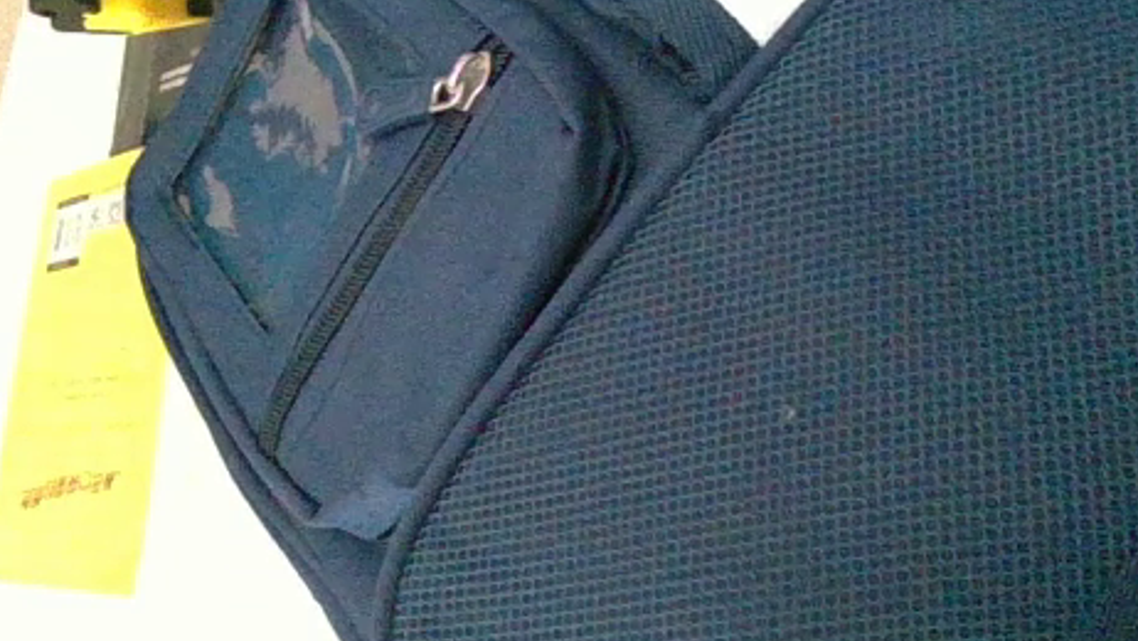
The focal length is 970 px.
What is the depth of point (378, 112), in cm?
21.9
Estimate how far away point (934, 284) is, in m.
0.143
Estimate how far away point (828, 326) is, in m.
0.149
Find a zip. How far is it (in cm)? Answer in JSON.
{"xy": [474, 75], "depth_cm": 20.1}
